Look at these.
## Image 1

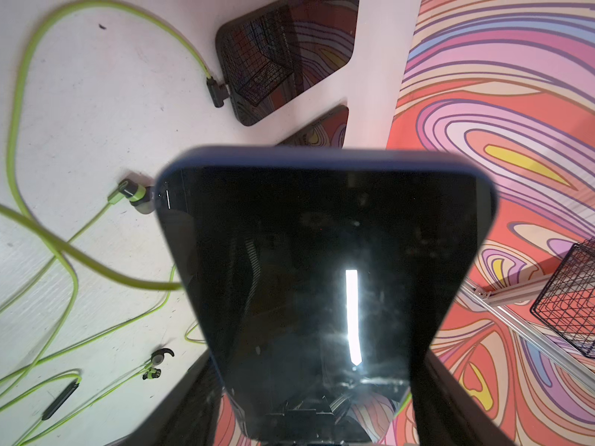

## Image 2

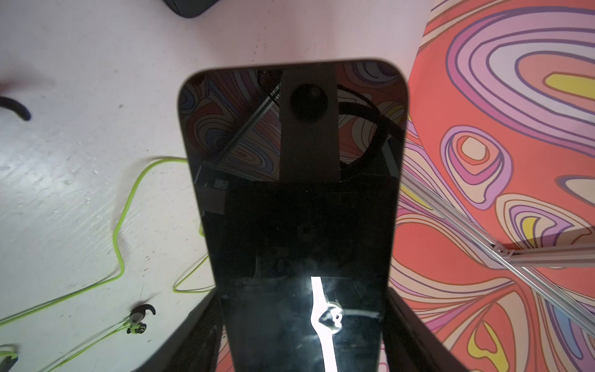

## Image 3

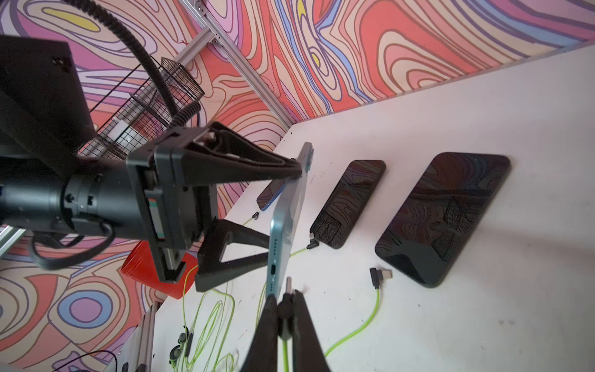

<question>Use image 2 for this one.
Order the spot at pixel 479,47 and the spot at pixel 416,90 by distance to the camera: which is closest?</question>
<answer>Weighing the spot at pixel 479,47 against the spot at pixel 416,90 for camera distance, the nearer is the spot at pixel 479,47.</answer>
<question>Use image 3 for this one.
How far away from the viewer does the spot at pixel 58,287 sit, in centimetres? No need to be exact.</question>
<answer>As far as I can tell, the spot at pixel 58,287 is 54cm from the camera.</answer>
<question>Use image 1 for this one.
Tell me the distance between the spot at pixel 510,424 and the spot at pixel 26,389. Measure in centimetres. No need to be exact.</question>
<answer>Going straight from the spot at pixel 510,424 to the spot at pixel 26,389 covers 97cm.</answer>
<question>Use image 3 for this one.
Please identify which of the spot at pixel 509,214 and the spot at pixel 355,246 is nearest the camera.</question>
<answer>Looking at the spot at pixel 509,214 and the spot at pixel 355,246, what sits nearer the lens is the spot at pixel 509,214.</answer>
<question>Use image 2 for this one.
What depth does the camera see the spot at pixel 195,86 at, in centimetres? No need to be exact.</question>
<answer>From the lens, the spot at pixel 195,86 is about 7cm away.</answer>
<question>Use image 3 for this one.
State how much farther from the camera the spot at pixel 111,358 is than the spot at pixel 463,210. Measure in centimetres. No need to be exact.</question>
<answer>Seen from the camera, the spot at pixel 111,358 lies further off than the spot at pixel 463,210 by about 40cm.</answer>
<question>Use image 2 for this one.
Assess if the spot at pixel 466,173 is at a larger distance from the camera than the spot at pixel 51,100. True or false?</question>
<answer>true</answer>
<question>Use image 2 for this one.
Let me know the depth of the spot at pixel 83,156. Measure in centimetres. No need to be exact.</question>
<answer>The spot at pixel 83,156 has a depth from the camera of 12cm.</answer>
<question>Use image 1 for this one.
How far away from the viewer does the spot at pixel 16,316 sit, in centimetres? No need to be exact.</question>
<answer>Looking through the camera, the spot at pixel 16,316 is about 18cm away.</answer>
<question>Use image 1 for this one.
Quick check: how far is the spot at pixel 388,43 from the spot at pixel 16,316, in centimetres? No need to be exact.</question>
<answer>A straight line from the spot at pixel 388,43 to the spot at pixel 16,316 would be 44cm long.</answer>
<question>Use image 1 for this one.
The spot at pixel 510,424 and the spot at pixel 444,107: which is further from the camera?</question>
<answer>Between the spot at pixel 510,424 and the spot at pixel 444,107, the object deeper in the scene is the spot at pixel 510,424.</answer>
